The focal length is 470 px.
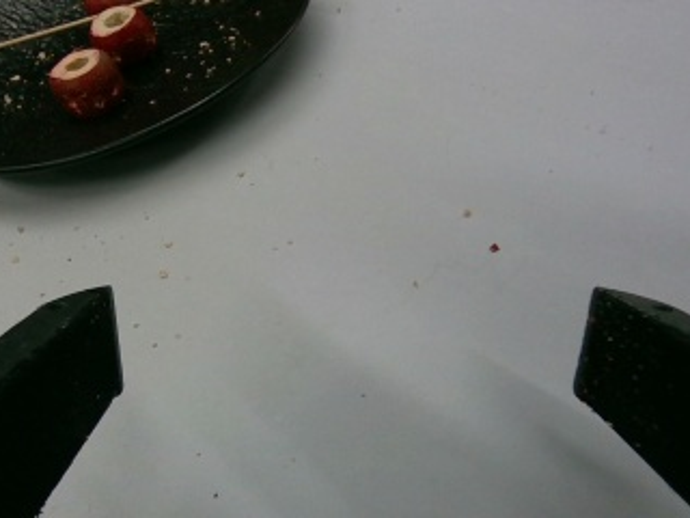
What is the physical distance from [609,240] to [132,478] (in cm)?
14.8

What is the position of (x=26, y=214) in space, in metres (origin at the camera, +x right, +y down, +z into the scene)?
(-0.133, -0.018, 0.183)

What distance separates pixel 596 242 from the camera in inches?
5.61

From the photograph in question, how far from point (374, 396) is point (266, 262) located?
0.057 m

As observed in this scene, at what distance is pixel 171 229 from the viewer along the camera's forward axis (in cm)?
16.8

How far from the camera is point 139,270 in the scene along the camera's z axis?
0.519ft

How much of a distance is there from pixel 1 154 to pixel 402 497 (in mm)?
193

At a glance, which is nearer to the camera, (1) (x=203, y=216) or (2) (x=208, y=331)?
(2) (x=208, y=331)

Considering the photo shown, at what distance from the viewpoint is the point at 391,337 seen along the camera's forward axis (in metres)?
0.133

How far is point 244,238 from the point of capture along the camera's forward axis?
160 mm

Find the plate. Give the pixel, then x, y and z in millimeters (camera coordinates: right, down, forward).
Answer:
(203, 63), at (-65, -90, 211)

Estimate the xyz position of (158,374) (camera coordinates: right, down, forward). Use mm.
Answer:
(-55, 34, 134)

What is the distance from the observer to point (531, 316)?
0.131 metres

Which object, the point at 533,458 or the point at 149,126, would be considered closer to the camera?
the point at 533,458

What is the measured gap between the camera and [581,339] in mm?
126

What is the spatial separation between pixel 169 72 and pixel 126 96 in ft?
0.078

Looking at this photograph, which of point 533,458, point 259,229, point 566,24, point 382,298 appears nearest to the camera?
point 533,458

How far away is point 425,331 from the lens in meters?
0.132
